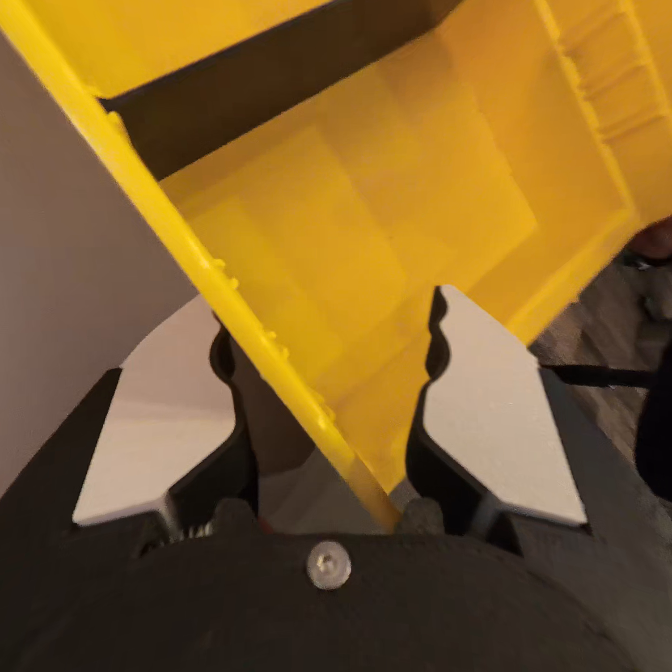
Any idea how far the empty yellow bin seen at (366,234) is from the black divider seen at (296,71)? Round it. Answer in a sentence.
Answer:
The straight-line distance between the empty yellow bin seen at (366,234) and the black divider seen at (296,71) is 0.08 m.
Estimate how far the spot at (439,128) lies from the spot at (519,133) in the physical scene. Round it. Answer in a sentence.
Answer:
The distance of the spot at (519,133) from the spot at (439,128) is about 0.05 m.
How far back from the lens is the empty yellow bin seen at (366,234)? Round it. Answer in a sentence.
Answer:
From the look of it, the empty yellow bin seen at (366,234) is 0.18 m from the camera.
